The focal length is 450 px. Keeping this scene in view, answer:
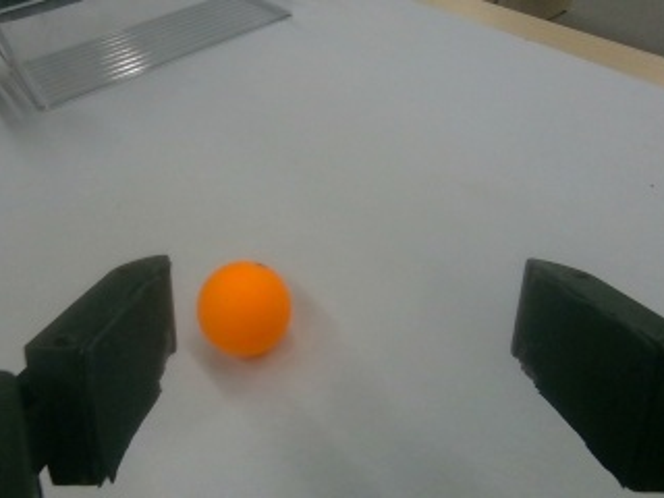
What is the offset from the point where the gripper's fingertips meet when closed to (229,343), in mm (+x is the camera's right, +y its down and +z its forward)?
(-43, 32, 67)

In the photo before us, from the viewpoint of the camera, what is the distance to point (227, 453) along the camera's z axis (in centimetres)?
17.6

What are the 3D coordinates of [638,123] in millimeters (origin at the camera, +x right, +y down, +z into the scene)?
(208, -86, 320)

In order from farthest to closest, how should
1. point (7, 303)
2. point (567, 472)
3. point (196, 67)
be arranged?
point (196, 67)
point (7, 303)
point (567, 472)

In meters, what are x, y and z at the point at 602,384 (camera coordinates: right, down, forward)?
(0.044, 0.022, 0.076)

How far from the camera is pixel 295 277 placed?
0.234 metres

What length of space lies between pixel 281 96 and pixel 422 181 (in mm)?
137

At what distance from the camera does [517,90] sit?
34.9 cm

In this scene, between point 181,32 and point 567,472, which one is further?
point 181,32

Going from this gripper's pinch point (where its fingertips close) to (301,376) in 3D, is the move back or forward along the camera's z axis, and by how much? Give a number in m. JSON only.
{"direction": "forward", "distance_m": 0.085}

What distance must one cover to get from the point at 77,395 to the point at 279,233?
193 millimetres

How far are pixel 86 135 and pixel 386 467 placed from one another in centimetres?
29.3

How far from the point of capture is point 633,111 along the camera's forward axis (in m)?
0.330

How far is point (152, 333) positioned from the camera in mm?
82

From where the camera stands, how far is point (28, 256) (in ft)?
0.785

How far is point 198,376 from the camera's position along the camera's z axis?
7.75 inches

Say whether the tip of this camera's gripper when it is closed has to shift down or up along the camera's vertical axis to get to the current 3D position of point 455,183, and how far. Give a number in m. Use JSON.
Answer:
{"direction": "up", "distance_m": 0.046}

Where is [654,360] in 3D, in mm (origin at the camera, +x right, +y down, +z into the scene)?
(46, 16, 67)

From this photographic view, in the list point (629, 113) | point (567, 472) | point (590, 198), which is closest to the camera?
point (567, 472)

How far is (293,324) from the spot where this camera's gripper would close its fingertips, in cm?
10.8

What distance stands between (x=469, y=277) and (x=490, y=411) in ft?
0.227

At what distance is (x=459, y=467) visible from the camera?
17.5 centimetres

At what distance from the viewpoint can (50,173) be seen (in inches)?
11.25

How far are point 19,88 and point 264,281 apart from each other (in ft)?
1.064

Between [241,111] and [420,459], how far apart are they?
0.862ft

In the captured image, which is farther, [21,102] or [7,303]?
[21,102]

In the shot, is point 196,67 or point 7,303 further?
point 196,67
